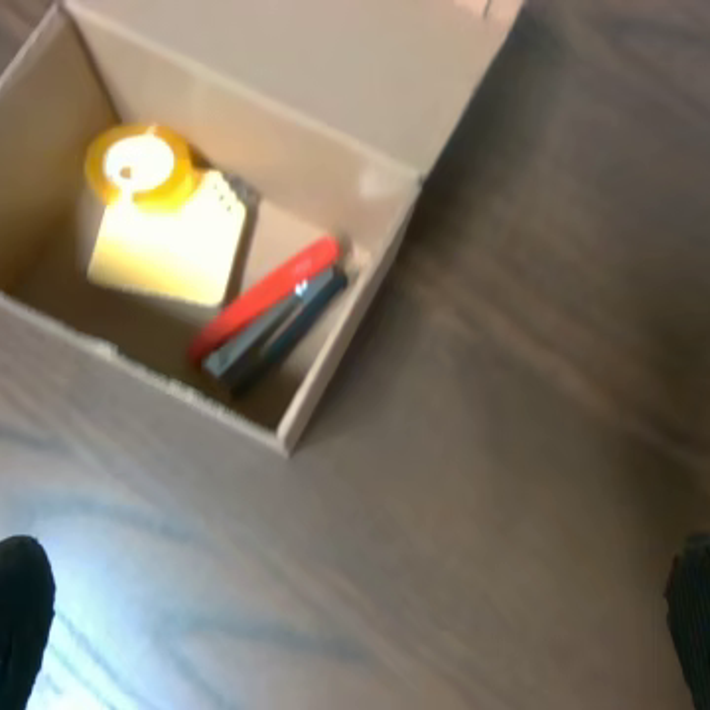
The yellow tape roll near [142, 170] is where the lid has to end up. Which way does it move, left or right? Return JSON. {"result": "left"}
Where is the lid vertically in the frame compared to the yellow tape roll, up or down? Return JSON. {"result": "up"}
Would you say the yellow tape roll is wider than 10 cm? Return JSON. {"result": false}
